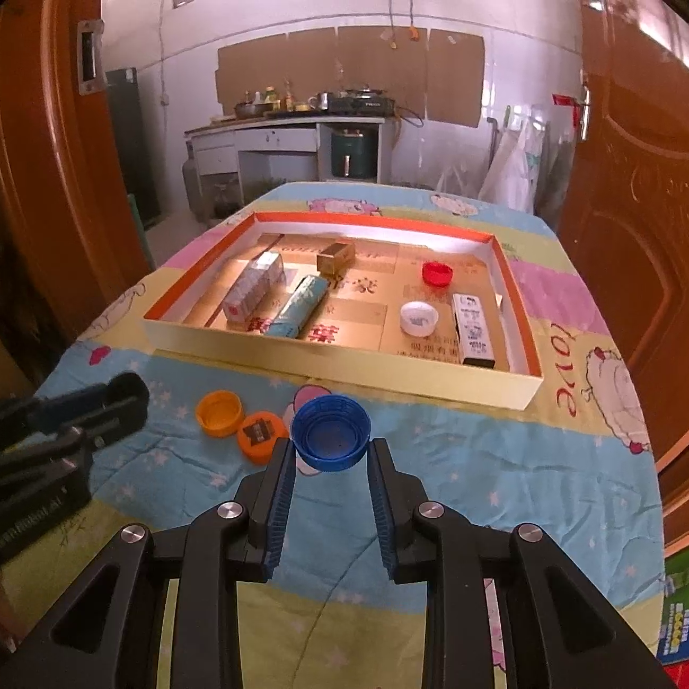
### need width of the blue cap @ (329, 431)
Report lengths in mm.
30 mm

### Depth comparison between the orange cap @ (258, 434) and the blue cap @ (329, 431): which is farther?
The orange cap

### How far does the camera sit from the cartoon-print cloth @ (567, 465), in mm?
166 mm

